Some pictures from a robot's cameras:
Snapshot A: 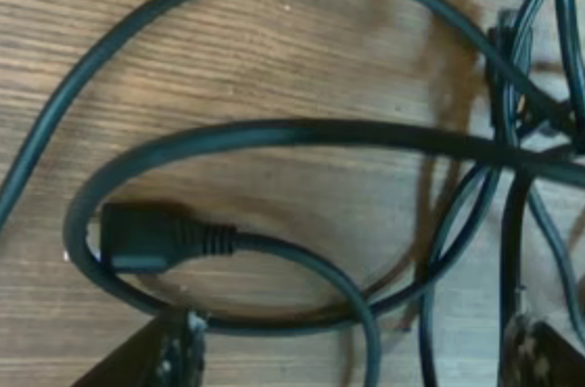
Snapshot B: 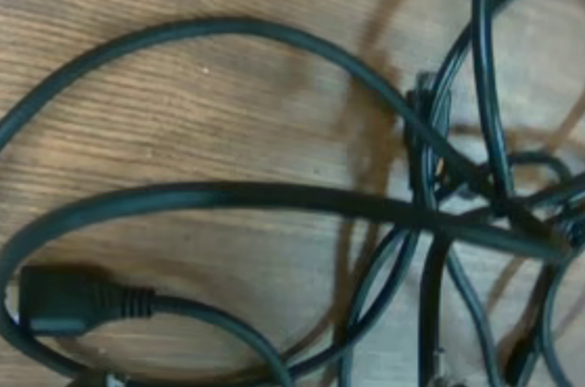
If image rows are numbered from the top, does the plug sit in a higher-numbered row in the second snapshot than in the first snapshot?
yes
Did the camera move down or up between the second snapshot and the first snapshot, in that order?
down
